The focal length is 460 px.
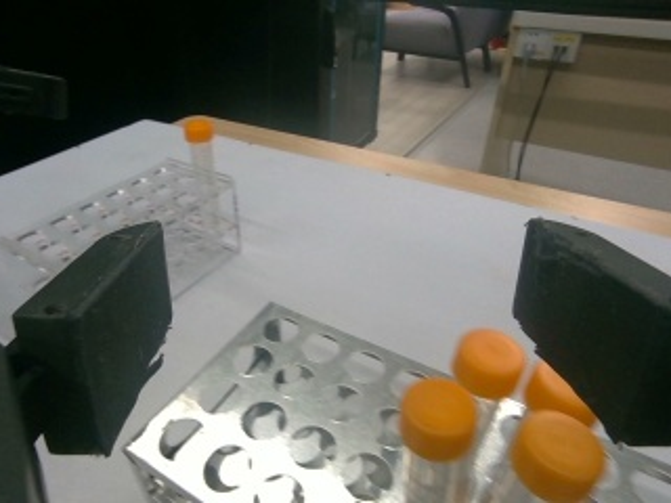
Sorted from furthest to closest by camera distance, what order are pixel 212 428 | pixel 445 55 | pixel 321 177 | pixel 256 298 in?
pixel 445 55 → pixel 321 177 → pixel 256 298 → pixel 212 428

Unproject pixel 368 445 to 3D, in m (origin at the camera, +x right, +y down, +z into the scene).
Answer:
(0.012, 0.076, 0.178)

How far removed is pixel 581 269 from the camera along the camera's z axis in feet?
0.278

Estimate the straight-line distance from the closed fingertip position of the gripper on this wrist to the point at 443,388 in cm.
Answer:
4.6

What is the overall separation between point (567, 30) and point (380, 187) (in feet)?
3.948

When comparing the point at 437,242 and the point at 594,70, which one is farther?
the point at 594,70

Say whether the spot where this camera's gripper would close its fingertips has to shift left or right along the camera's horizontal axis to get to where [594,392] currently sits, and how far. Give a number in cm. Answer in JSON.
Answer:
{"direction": "right", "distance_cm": 4.4}

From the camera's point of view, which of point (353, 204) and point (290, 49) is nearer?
point (353, 204)

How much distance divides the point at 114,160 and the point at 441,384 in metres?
0.556

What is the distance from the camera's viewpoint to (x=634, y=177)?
218.1 centimetres

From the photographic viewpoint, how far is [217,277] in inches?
14.75

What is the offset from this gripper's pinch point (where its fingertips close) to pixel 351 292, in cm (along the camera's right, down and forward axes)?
(1.0, 2.6, 25.4)

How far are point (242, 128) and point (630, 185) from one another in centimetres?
202.9

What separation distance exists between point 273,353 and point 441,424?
10.9 centimetres

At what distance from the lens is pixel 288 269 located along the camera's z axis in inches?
15.27

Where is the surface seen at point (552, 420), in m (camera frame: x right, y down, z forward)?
(0.057, 0.045, 0.123)

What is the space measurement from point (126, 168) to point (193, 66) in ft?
3.598

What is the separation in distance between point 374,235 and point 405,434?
31.7 cm

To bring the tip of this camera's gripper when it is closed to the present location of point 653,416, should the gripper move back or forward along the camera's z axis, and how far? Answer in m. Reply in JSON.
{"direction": "back", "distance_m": 0.037}

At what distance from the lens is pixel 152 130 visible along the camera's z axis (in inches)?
25.62

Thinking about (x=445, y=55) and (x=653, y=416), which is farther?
(x=445, y=55)

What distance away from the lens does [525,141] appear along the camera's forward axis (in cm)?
153.9

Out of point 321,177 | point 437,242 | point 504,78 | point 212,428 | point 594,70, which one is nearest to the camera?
point 212,428

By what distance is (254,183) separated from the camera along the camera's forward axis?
51.9 centimetres

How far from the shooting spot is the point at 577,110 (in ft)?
4.791

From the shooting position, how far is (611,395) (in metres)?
0.080

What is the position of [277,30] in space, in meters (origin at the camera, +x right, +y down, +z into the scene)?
(-0.188, -0.715, 1.460)
